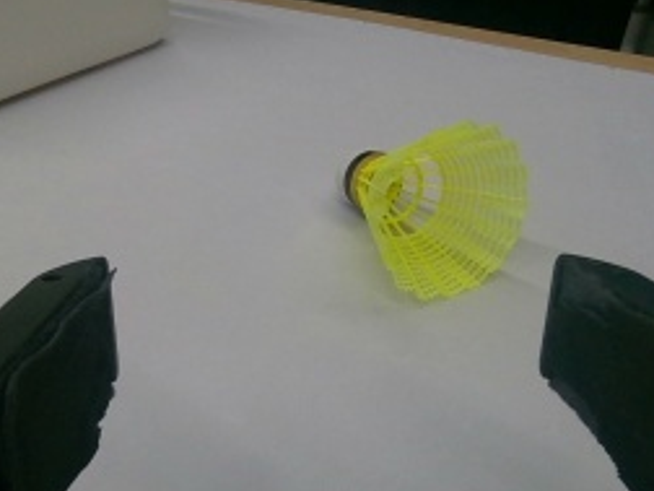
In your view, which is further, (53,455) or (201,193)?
(201,193)

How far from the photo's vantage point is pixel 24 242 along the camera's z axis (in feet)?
0.781

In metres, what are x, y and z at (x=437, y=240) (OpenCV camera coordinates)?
(0.044, -0.002, 0.235)

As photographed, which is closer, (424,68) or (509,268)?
(509,268)

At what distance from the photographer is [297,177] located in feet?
0.928

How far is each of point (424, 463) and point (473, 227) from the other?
10.1cm

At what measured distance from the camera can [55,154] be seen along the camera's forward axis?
30.1 cm

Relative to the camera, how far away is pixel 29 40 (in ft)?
1.144

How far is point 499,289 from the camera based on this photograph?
8.67 inches

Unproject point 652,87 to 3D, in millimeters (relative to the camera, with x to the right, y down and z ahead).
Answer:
(208, -102, 378)

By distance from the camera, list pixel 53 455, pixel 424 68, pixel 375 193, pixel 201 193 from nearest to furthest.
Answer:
pixel 53 455
pixel 375 193
pixel 201 193
pixel 424 68

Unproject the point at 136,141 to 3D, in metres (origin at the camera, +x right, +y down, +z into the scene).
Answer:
(-0.109, -0.059, 0.315)

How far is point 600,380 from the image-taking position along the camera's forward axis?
0.290 ft

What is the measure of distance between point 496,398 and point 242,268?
10.6 cm

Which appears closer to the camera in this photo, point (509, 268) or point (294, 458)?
point (294, 458)

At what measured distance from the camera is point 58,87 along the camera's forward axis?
38.0 cm

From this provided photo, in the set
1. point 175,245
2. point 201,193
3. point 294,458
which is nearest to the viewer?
point 294,458

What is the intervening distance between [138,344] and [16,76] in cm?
25.7

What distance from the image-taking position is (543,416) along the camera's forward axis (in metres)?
0.174

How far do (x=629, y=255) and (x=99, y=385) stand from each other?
0.728ft

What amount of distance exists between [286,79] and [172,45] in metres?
0.123

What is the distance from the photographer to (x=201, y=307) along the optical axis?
207 mm
